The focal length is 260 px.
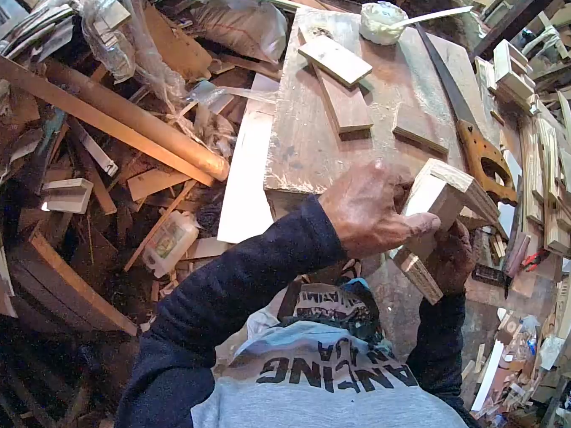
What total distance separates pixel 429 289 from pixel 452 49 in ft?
1.813

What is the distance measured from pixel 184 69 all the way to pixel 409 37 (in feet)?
2.908

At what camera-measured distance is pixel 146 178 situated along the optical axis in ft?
3.711

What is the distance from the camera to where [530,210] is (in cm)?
39.3

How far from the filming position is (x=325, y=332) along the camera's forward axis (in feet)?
1.110

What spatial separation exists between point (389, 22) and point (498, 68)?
0.328 m

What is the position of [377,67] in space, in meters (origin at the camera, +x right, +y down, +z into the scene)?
(0.156, -0.266, 0.387)

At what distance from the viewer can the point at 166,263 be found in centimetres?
117.8

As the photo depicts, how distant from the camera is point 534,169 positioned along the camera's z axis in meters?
0.397

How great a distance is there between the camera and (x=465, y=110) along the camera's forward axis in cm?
36.5

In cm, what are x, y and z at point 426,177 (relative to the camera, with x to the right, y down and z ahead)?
(14.1, -4.0, 23.2)

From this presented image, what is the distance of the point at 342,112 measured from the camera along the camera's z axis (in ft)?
1.152

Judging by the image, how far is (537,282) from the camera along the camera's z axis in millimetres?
398

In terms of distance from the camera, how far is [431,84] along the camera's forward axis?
0.384m

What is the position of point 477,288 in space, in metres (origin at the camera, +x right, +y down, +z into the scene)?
(0.393, 0.146, 0.408)
